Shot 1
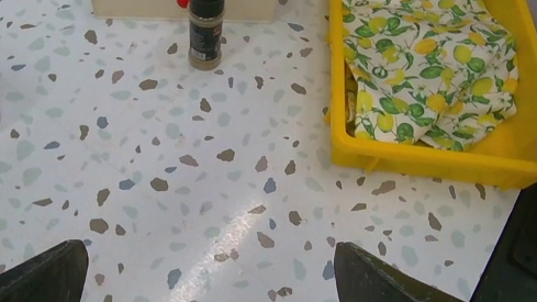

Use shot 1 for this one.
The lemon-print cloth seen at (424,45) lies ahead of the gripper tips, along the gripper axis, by 358mm.
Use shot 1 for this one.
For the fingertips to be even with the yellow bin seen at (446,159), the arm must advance 202mm.
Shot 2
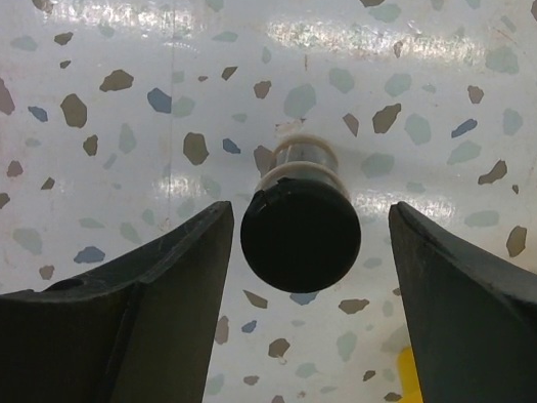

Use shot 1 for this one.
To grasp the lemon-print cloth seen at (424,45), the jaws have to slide right.
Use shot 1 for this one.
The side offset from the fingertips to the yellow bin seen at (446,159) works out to 212mm to the right.
